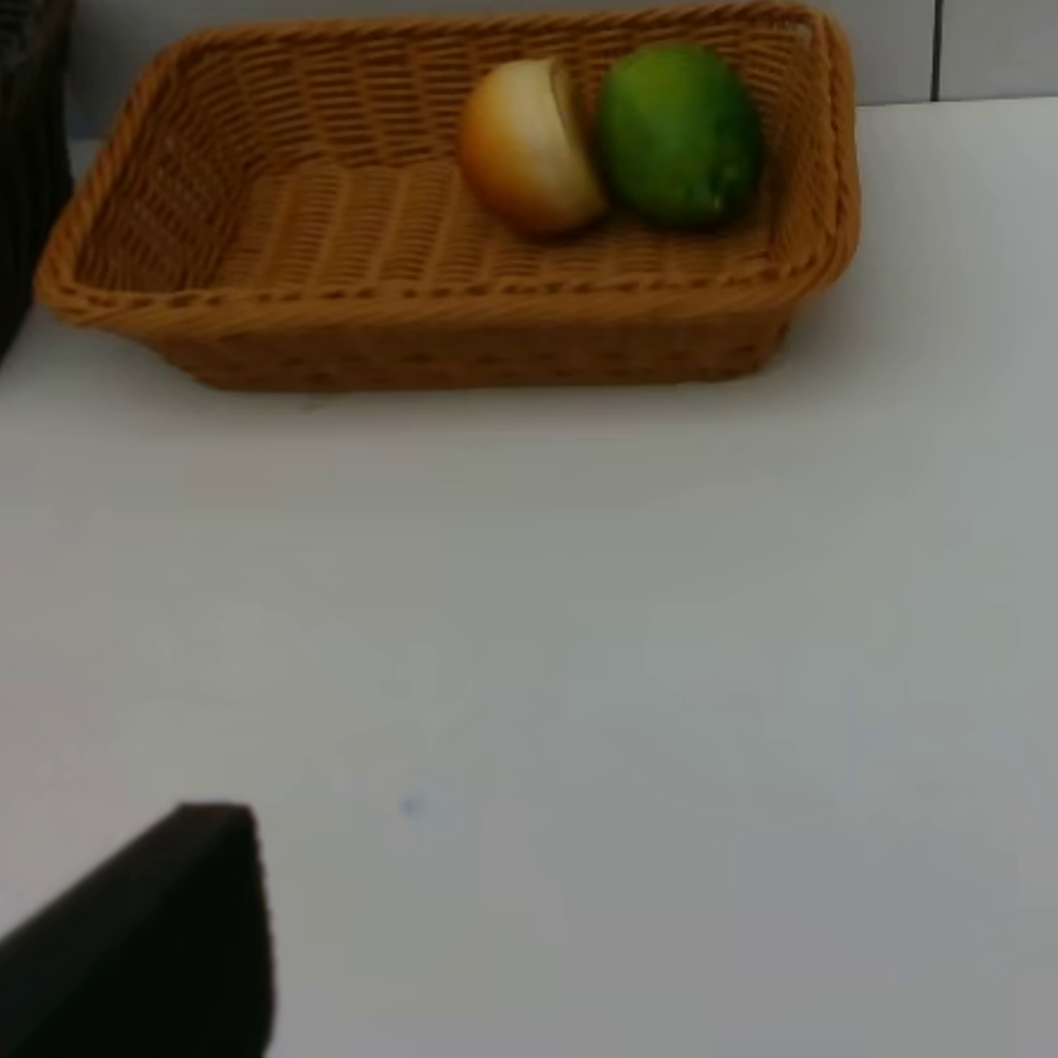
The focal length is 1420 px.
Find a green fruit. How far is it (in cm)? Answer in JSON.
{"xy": [680, 124], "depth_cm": 54.6}
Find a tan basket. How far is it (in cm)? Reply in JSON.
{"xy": [275, 223], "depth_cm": 60.9}
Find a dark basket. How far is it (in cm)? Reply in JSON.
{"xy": [13, 3], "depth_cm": 59.1}
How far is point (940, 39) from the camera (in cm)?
63.6
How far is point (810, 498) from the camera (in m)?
0.498
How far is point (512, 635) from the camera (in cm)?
46.7
